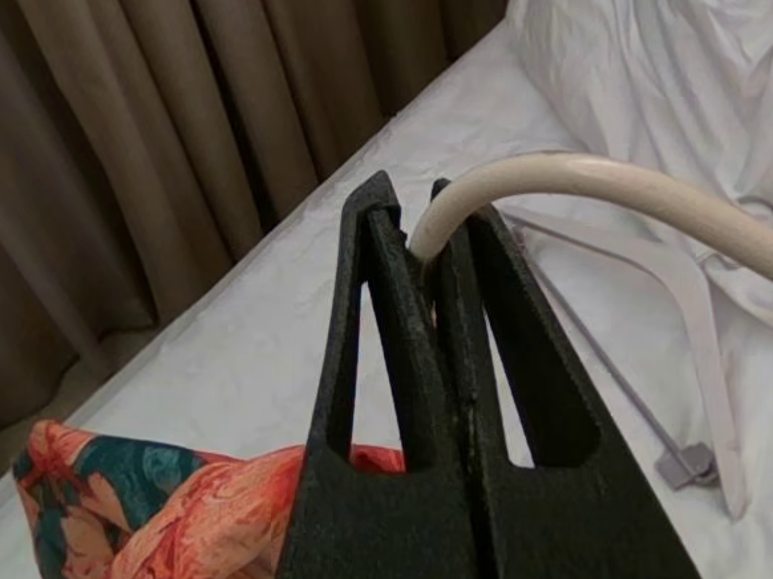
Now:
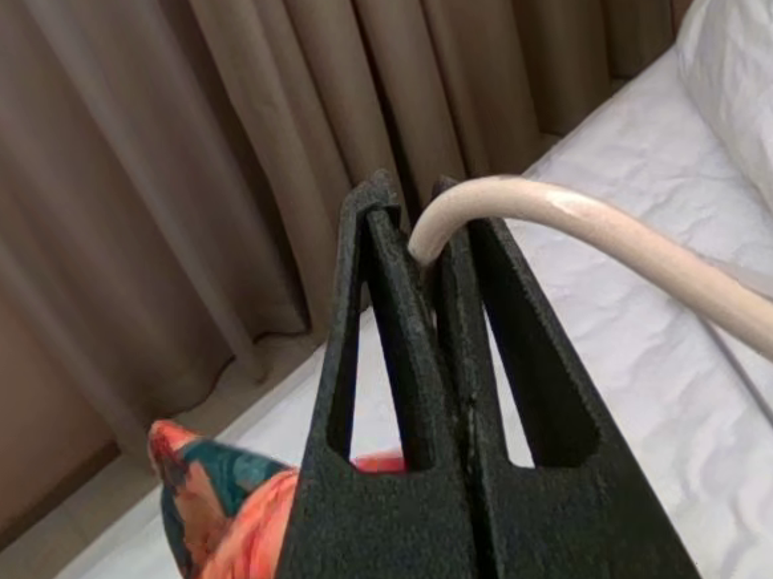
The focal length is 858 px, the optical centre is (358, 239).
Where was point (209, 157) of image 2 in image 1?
[37, 144]
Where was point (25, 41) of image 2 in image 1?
out of view
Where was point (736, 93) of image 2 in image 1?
[563, 57]
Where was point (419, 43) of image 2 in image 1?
[255, 21]
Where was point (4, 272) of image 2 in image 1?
out of view
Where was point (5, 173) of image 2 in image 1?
out of view
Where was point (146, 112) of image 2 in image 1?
out of view
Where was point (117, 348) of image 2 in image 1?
out of view
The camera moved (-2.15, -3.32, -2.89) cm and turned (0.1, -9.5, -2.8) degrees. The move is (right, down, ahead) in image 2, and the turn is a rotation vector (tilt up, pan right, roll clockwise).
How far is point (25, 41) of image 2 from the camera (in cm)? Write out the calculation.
Match in image 1: out of view, so can't triangulate
Depth by eye ≈ 143.8 cm
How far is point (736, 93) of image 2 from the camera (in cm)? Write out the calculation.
Match in image 1: (563, 57)
Lens distortion: small
Without the rotation = (563, 57) rotated by (-0.1, 9.5, 2.8) degrees = (730, 63)
Disparity in y = 63 − 93 = -30 px
Pixels from centre = 63 − 239 = -176 px
Depth = (focal length × move down − pixels from centre × move ahead) / disparity = (858 × (-3.32) − (-176) × (-2.89)) / (-30) = (-2848.56 − 508.64) / (-30) = -3357.2 / (-30) = 111.9 cm
